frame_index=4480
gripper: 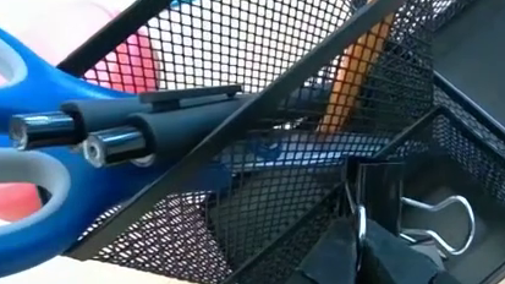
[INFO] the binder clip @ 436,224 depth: 14.7 centimetres
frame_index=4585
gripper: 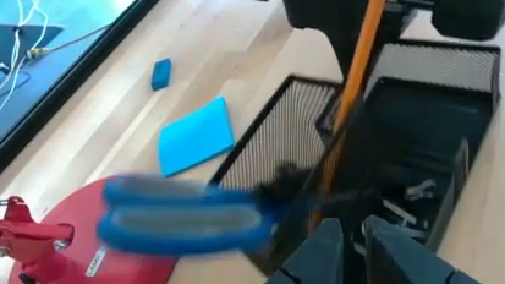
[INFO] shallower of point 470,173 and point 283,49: point 470,173
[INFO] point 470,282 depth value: 6.2 centimetres
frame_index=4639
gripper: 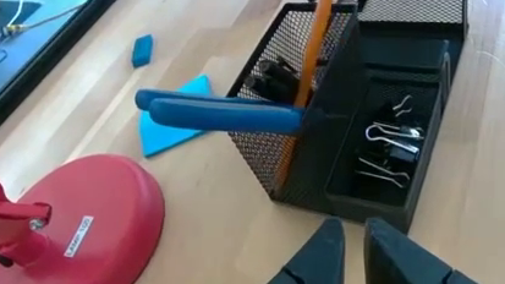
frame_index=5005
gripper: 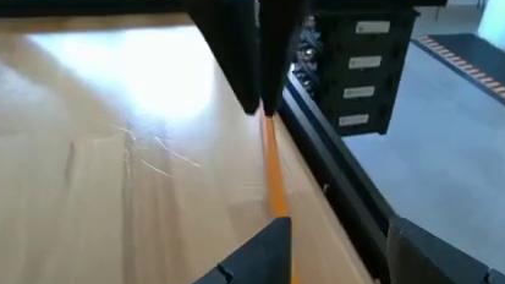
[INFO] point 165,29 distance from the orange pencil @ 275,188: 27.1 centimetres
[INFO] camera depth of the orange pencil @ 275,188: 20.8 centimetres
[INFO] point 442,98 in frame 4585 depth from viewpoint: 28.9 centimetres
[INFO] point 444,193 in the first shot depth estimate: 15.1 centimetres
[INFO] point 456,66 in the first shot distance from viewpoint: 17.3 centimetres
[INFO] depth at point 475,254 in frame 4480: 13.6 centimetres
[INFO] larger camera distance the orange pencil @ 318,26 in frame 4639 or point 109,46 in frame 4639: point 109,46 in frame 4639
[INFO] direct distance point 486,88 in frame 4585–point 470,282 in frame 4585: 26.3 centimetres
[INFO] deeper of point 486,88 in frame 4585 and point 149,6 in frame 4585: point 149,6 in frame 4585
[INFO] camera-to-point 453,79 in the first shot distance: 17.1 centimetres
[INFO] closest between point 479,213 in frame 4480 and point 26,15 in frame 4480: point 479,213 in frame 4480
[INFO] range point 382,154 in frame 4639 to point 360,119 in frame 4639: 3.2 centimetres
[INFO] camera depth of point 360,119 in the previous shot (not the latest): 28.1 centimetres
